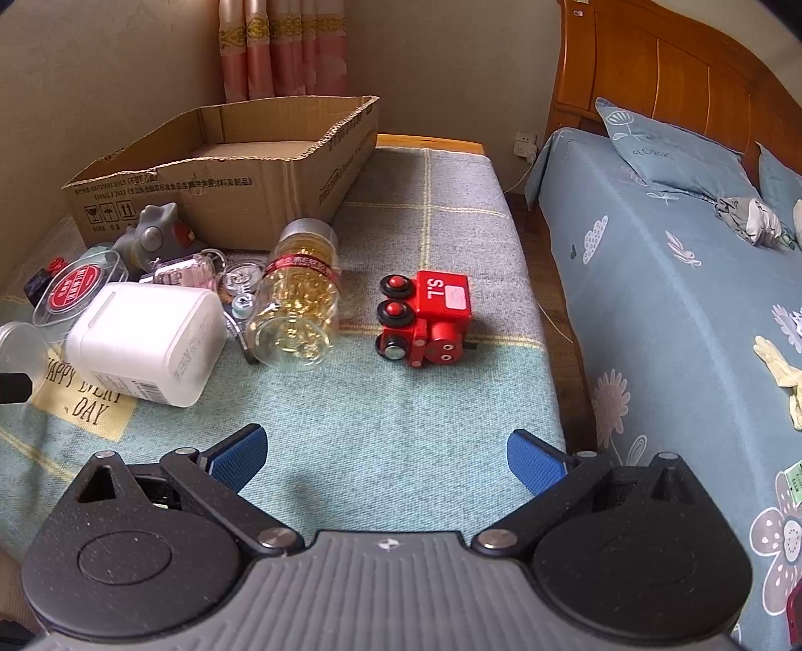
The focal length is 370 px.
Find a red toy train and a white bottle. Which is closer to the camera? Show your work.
Red toy train: pixel (424, 315), depth ~ 18.7 cm
White bottle: pixel (151, 342), depth ~ 15.4 cm
Comparison: 15.4 < 18.7
Answer: white bottle
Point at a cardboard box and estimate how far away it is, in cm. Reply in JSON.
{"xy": [246, 168], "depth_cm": 20.8}
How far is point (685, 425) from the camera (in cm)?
38.3
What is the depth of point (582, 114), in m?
0.941
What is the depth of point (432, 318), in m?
0.188
